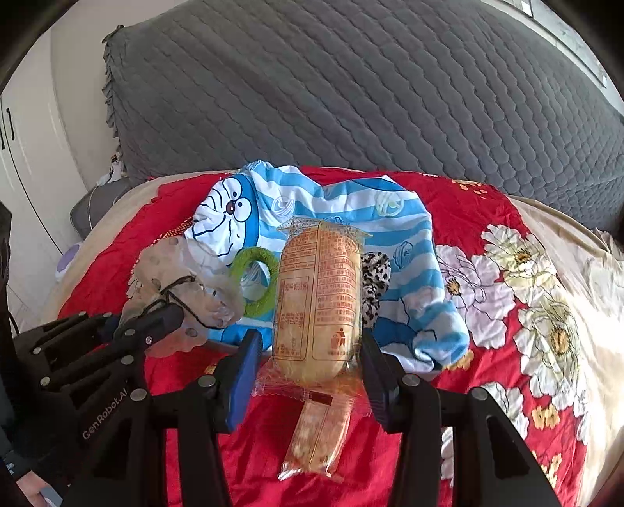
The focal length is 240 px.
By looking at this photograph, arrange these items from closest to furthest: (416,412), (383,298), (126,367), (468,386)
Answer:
(416,412), (126,367), (468,386), (383,298)

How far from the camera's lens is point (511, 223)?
309mm

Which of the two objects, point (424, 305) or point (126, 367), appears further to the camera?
point (424, 305)

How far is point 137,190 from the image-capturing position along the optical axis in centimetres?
52.8

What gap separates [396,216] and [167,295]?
272 millimetres

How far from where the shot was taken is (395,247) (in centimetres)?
29.8

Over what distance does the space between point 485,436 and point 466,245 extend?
0.322 metres

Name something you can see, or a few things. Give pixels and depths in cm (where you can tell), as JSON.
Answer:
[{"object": "red blanket", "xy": [468, 203], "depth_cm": 35.0}, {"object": "wrapped bread roll", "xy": [318, 296], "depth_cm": 10.5}, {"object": "green fuzzy ring", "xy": [254, 285]}]

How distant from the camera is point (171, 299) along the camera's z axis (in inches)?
5.43

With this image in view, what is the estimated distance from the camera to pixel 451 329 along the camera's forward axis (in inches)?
6.36

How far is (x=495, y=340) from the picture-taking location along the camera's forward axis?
7.77 inches

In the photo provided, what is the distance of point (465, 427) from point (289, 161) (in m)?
0.592

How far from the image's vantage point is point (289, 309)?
0.108 m

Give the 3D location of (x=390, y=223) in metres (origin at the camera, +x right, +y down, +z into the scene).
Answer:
(0.106, -0.065, 0.302)

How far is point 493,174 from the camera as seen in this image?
0.452m

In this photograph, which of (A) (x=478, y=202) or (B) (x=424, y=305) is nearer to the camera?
(B) (x=424, y=305)

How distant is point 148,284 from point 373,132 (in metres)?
0.527

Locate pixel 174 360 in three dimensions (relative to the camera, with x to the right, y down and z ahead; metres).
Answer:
(-0.159, 0.103, 0.234)
